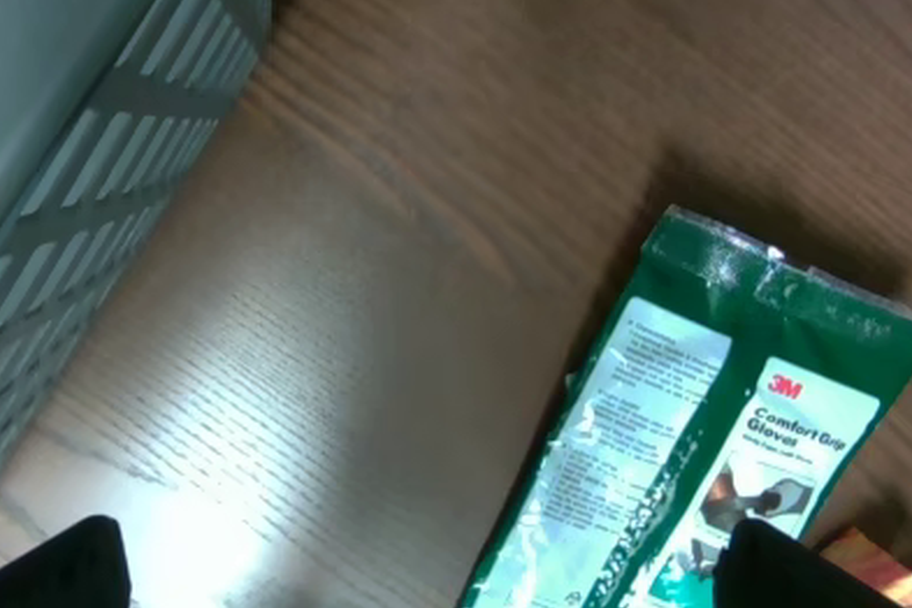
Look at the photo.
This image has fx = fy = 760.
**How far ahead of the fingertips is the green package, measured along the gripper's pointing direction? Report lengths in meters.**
0.223

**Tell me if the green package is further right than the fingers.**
yes

